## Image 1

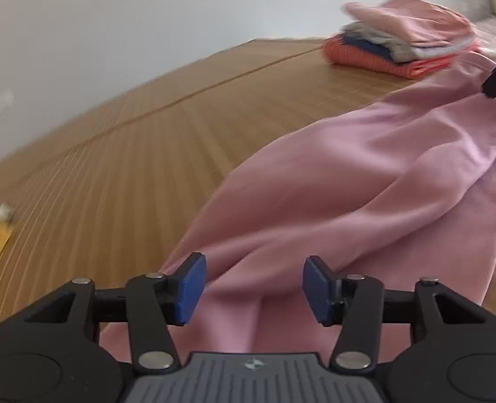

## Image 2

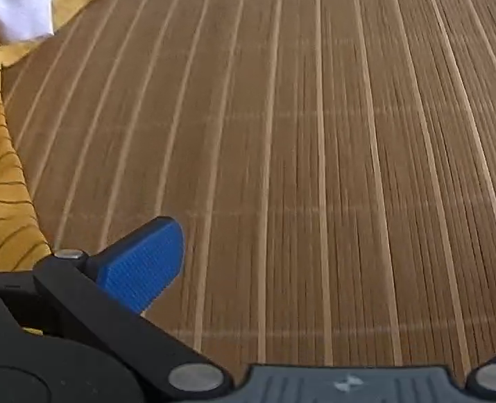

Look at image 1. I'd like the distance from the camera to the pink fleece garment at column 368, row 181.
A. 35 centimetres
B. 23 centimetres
B. 23 centimetres
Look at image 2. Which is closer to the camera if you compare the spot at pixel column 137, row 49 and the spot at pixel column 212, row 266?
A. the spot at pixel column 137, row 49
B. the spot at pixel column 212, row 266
B. the spot at pixel column 212, row 266
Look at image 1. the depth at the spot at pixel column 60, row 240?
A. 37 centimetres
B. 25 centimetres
A. 37 centimetres
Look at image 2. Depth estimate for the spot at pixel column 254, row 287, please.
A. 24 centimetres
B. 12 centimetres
A. 24 centimetres
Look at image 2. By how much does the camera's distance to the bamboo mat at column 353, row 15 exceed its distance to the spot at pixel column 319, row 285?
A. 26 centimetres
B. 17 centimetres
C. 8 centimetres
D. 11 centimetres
D. 11 centimetres
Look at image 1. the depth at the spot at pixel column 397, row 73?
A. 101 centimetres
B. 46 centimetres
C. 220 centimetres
B. 46 centimetres
